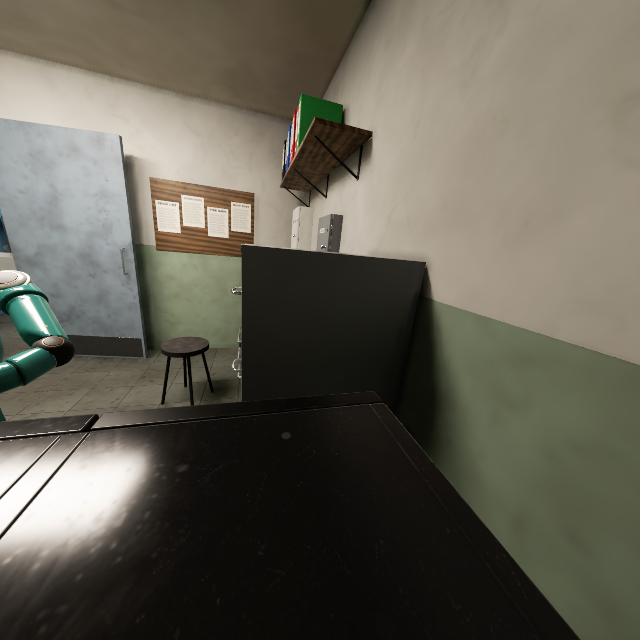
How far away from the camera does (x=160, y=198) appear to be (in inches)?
95.61

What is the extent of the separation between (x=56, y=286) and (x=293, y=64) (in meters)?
2.864

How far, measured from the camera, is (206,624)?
0.129 meters

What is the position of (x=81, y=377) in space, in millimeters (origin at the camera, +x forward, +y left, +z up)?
(2192, 2184, -527)

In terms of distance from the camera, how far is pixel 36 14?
1.542 metres

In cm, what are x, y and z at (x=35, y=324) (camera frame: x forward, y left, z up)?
(71.7, 85.2, -1.3)

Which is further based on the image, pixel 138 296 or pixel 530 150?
pixel 138 296

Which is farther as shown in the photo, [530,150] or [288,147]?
[288,147]

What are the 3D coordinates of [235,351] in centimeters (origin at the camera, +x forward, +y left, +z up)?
(300.8, 106.2, -39.6)

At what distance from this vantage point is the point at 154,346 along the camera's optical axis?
2844 millimetres

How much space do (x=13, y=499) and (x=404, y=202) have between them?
3.769 feet

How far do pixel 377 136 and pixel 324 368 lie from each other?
3.802 feet

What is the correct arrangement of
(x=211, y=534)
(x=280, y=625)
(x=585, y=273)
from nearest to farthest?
1. (x=280, y=625)
2. (x=211, y=534)
3. (x=585, y=273)

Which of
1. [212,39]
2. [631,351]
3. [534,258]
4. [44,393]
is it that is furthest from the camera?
[44,393]

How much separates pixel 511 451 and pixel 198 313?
301.3cm

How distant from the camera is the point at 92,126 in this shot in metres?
2.155

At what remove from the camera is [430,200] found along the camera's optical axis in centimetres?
82.8

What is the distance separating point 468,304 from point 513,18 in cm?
68.5

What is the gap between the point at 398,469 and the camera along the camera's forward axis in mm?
234

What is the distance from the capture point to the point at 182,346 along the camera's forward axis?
6.143 feet

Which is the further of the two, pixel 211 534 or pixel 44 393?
pixel 44 393

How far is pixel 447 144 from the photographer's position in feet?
2.491

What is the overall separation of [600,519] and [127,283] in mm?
3159
